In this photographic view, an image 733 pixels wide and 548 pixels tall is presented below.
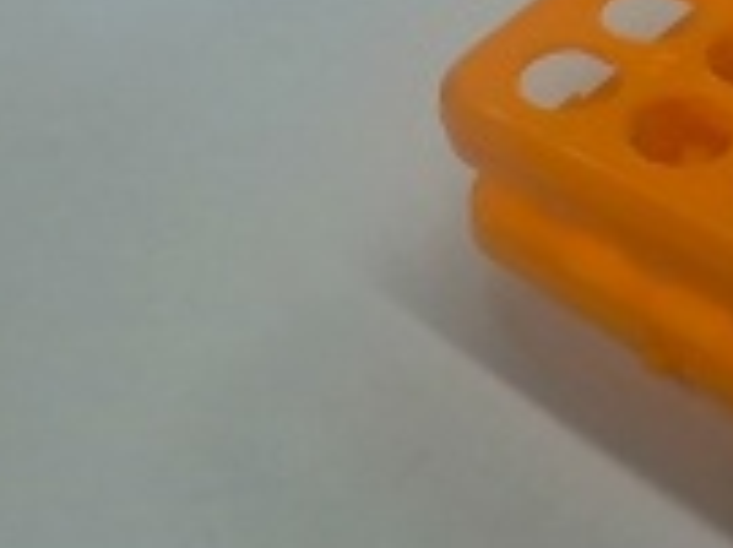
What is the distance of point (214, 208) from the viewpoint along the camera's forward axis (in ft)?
0.858

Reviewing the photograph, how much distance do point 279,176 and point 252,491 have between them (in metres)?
0.081

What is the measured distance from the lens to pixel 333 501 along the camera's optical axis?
0.207 meters

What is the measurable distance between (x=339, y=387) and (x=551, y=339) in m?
0.041

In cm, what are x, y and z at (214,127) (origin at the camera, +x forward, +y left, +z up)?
(28.0, 3.5, 3.5)

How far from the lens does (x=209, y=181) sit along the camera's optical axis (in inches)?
10.52

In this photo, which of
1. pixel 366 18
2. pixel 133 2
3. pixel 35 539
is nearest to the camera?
pixel 35 539

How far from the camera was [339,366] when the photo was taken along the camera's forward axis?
0.227 metres

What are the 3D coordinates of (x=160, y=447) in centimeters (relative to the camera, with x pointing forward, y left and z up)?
(22.1, 3.8, -3.2)

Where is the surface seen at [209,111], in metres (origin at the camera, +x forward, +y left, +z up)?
(0.284, 0.037, 0.039)

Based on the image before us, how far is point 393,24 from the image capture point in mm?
296

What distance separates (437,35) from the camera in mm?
290

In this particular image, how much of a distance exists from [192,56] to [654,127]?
0.474 feet

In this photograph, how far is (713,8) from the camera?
20.2cm

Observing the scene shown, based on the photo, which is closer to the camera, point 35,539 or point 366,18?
point 35,539

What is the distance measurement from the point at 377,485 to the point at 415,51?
12.2 cm

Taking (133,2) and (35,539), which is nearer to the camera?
(35,539)

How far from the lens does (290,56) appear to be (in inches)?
11.55

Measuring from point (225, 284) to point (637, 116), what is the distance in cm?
9.6

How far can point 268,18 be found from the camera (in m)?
0.306

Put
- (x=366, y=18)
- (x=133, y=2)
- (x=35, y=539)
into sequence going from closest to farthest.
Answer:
(x=35, y=539) < (x=366, y=18) < (x=133, y=2)

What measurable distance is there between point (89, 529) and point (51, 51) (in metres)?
0.148
